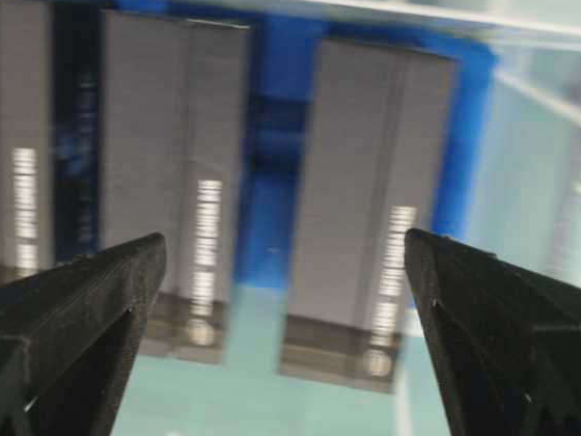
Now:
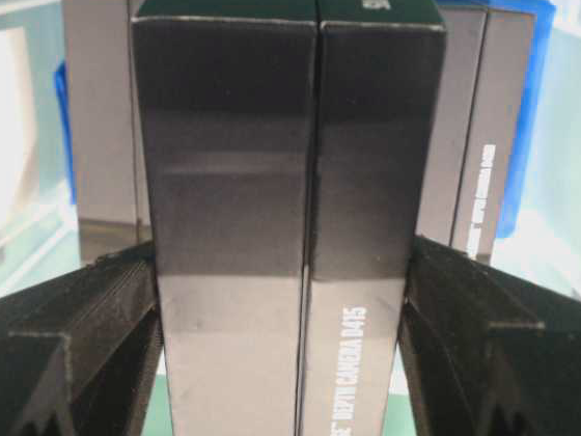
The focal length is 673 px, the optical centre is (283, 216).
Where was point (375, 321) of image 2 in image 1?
out of view
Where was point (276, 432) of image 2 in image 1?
out of view
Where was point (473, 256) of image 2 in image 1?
[382, 335]
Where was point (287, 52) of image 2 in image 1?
out of view
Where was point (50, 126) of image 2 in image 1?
out of view
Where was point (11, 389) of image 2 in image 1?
on the gripper
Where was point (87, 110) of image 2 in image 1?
out of view
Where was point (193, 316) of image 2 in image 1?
out of view
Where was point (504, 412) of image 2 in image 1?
on the gripper
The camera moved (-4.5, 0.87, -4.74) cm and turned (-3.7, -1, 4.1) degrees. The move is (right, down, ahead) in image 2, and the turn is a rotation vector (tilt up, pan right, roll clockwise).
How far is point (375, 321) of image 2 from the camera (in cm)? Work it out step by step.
In image 1: out of view, so can't triangulate
Estimated depth: about 14.3 cm
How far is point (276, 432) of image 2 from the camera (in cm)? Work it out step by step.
In image 1: out of view, so can't triangulate
Estimated depth: about 16.2 cm
